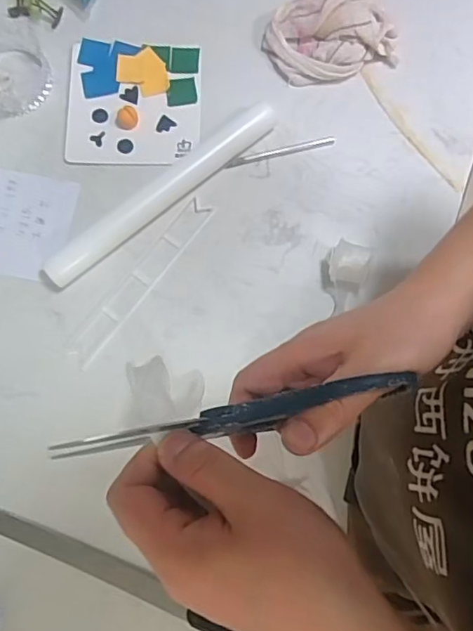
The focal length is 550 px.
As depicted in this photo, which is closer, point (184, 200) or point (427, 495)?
point (427, 495)

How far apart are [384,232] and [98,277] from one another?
0.347 m

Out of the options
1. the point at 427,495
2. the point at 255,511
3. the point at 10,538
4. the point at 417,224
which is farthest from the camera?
the point at 417,224

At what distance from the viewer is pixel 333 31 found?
66.9 cm

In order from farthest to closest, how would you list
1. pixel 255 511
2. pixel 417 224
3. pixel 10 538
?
pixel 417 224 → pixel 10 538 → pixel 255 511

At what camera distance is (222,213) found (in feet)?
2.165

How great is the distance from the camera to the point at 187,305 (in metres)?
0.639

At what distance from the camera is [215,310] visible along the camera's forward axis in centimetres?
63.9

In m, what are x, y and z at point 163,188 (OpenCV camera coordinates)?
(-0.090, -0.158, 0.670)

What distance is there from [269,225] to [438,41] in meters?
0.345

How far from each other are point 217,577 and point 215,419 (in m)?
0.075

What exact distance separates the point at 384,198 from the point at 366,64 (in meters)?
0.183

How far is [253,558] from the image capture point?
237 mm

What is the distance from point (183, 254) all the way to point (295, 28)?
12.90 inches

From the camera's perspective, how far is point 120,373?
62.0cm

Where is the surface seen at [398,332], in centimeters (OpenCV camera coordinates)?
(8.7, 0.8, 29.2)

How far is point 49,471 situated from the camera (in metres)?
0.608

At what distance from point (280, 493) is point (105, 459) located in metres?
0.397

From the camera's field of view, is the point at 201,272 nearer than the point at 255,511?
No

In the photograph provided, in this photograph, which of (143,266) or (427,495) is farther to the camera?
(143,266)

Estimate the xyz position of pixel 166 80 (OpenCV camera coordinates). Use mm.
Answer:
(-90, -304, 691)

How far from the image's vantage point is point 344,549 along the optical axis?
245 millimetres

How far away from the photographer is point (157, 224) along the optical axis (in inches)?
26.03
